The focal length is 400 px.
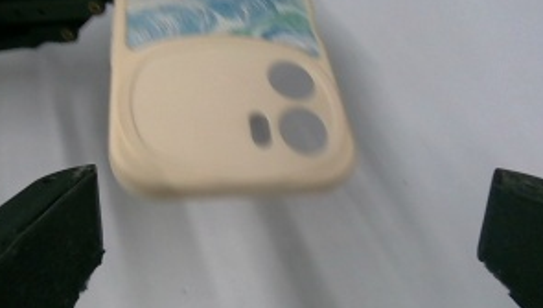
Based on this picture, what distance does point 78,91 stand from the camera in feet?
0.920

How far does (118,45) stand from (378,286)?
153mm

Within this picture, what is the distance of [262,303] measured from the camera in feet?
0.628

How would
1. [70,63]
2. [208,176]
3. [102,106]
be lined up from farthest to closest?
[70,63], [102,106], [208,176]

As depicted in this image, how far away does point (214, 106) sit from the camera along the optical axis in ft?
0.432

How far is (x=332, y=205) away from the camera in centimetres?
21.3

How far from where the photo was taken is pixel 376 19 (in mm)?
279

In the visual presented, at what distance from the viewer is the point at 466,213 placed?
0.666ft

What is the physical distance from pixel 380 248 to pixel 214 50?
0.124m

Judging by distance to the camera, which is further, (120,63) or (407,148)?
(407,148)

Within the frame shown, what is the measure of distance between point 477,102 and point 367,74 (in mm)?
65

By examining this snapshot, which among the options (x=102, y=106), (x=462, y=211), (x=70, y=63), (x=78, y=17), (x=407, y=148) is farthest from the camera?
(x=70, y=63)

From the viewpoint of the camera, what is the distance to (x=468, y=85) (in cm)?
24.2

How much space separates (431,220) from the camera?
0.203m

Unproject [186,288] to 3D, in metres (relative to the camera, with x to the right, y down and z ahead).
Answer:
(-0.043, 0.067, 0.199)

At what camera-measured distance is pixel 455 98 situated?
0.238 m

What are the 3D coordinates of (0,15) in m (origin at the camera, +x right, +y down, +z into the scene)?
(-0.123, -0.063, 0.173)

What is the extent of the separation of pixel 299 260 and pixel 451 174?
0.092 metres

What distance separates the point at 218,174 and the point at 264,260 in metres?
0.096

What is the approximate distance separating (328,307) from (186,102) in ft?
0.385

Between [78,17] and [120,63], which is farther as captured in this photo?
[78,17]

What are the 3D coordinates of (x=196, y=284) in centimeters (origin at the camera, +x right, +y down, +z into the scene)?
(-3.8, 6.5, 19.9)

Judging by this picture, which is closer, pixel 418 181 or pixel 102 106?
pixel 418 181
